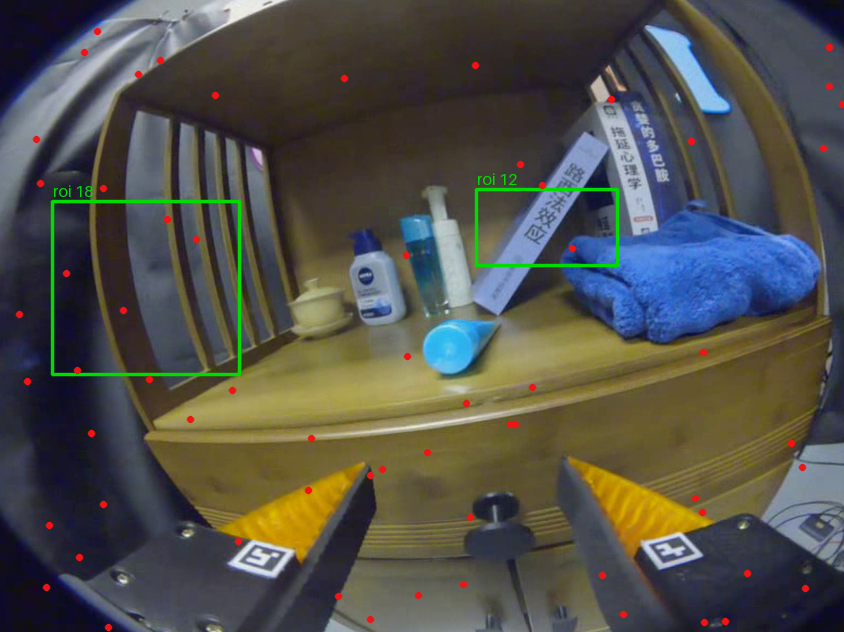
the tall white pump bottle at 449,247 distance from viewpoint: 44.7 centimeters
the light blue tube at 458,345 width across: 3.2 centimeters
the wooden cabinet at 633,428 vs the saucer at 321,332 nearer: the wooden cabinet
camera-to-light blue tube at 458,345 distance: 20.8 centimeters
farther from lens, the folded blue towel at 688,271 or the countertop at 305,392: the countertop
